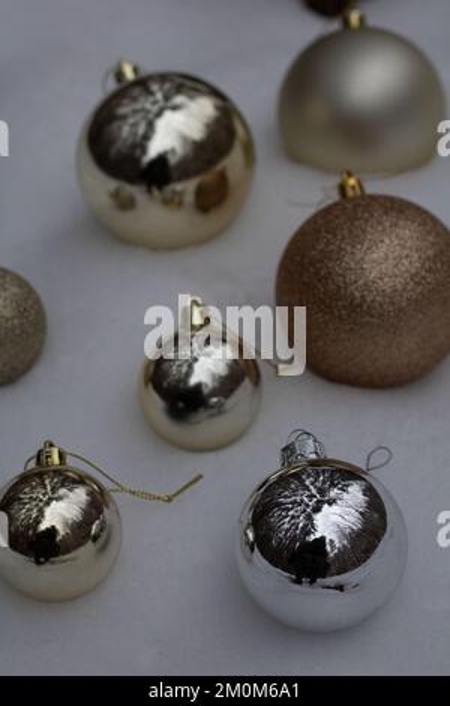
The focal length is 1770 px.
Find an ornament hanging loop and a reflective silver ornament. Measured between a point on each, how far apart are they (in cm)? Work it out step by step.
Ornament hanging loop: pixel (62, 458), depth: about 63.4 cm
Reflective silver ornament: pixel (320, 541), depth: about 58.9 cm
Offset in the image plane: about 9.3 cm
Depth offset = 63.4 - 58.9 = 4.5 cm
Distance = sqrt(offset in the image plane^2 + depth offset^2) = sqrt(9.3^2 + 4.5^2) = 10.3 cm
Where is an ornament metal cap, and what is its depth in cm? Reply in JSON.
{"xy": [300, 448], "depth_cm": 63.0}
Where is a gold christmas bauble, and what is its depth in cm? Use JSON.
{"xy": [165, 159], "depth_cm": 71.9}
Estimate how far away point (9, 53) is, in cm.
84.6
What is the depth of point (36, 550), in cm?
60.5
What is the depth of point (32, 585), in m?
0.61
